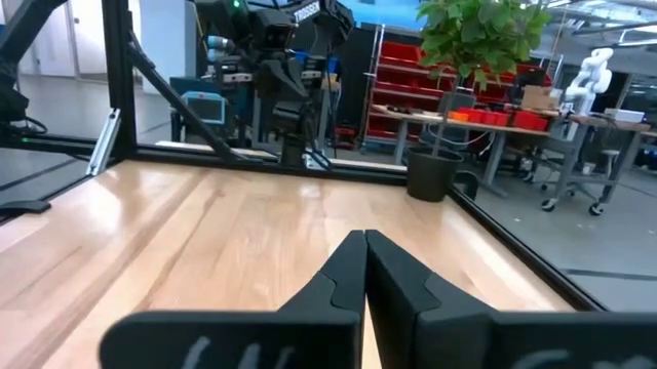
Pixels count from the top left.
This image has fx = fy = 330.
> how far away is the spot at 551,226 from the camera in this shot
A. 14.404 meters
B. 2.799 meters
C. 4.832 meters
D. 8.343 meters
B
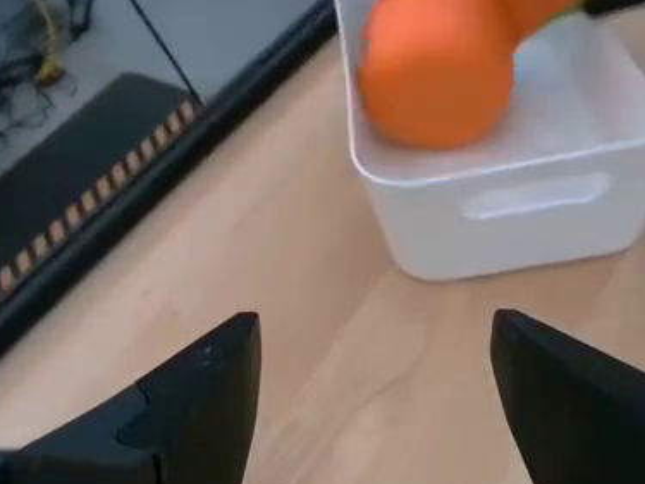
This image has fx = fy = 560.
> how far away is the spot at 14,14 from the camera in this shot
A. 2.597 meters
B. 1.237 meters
A
